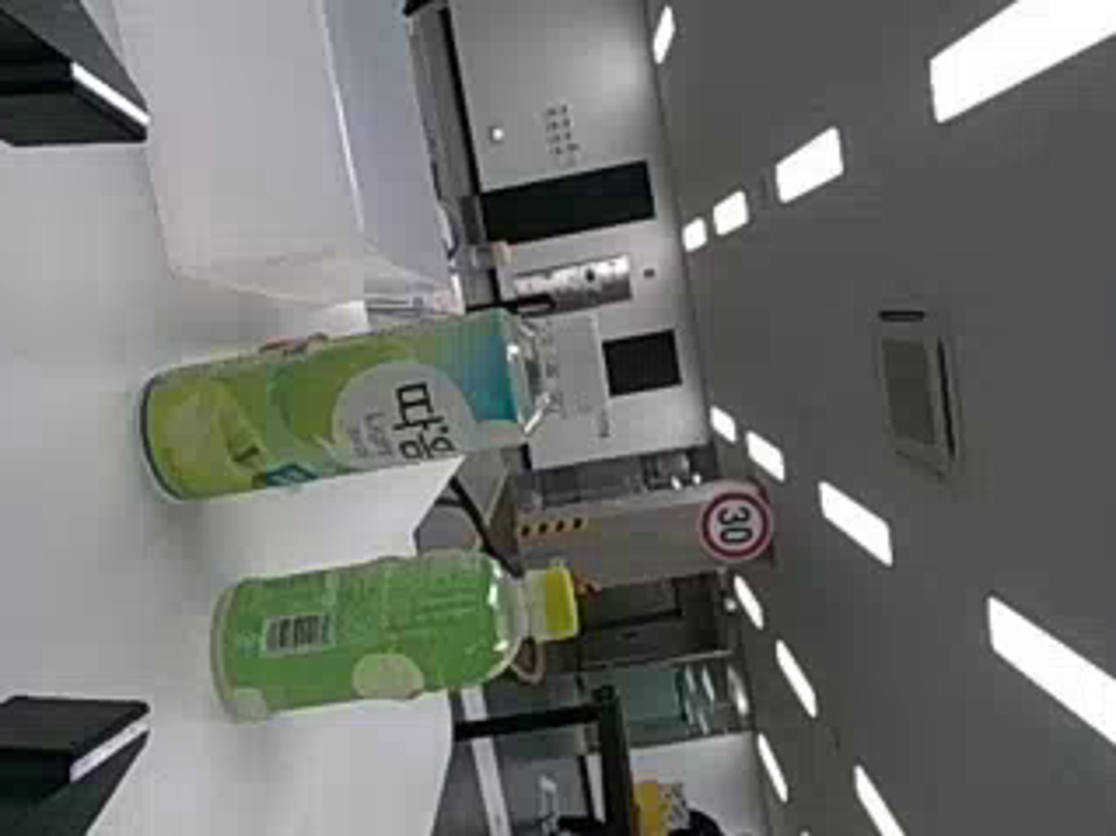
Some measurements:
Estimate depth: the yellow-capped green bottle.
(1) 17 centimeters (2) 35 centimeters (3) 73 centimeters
2
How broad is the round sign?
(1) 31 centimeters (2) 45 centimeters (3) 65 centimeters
2
